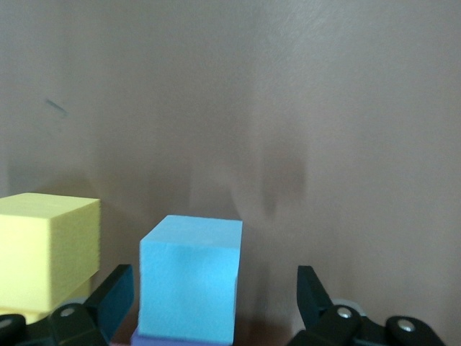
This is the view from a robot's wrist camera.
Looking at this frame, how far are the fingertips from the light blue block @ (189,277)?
1.7 cm
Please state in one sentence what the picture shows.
The picture shows coloured blocks, including yellow and blue ones, between and beside black gripper fingers in front of a plain grey background.
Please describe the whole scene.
A light blue block stands near the lower centre on top of a purple piece, and a pale yellow block sits at the left edge above another yellow piece. Two black gripper fingers with visible screws enter from the bottom of the frame. Behind everything is a plain, greyish surface with soft shadows and a small dark mark at the upper left.
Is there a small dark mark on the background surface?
Yes, at the upper left.
